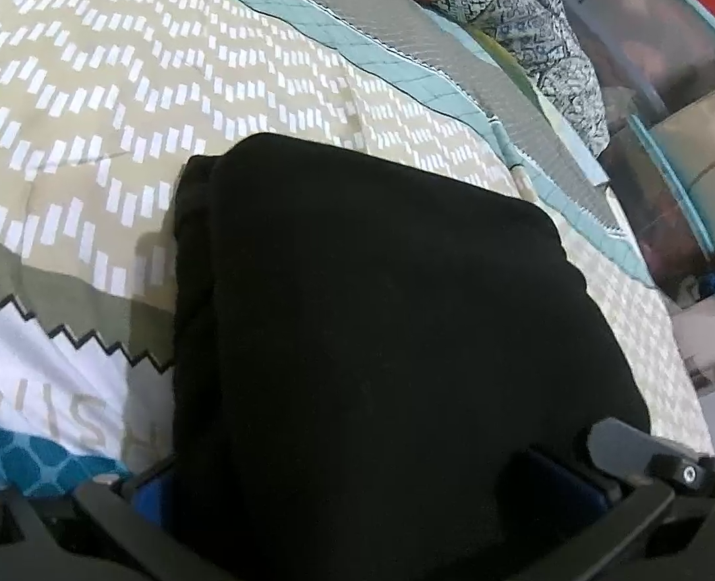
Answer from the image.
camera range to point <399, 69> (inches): 15.6
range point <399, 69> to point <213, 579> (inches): 16.3
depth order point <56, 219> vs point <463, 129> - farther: point <463, 129>
